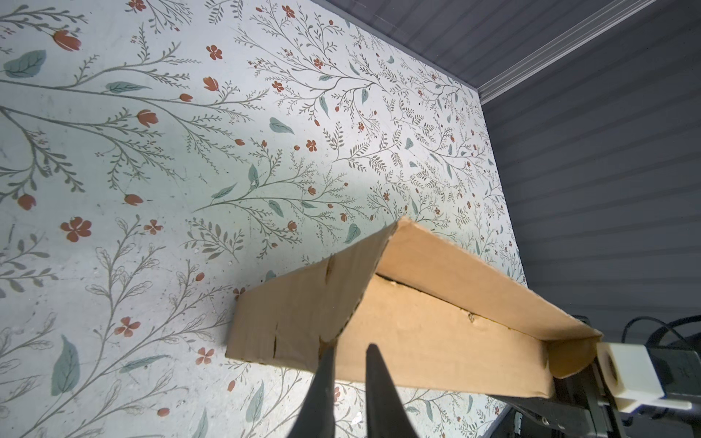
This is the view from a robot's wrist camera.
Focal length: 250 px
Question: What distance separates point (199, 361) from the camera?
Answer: Around 8.4in.

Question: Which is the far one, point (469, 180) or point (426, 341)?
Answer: Point (469, 180).

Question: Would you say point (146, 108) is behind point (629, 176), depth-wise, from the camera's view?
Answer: No.

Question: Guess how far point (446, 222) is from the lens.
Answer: Around 19.4in.

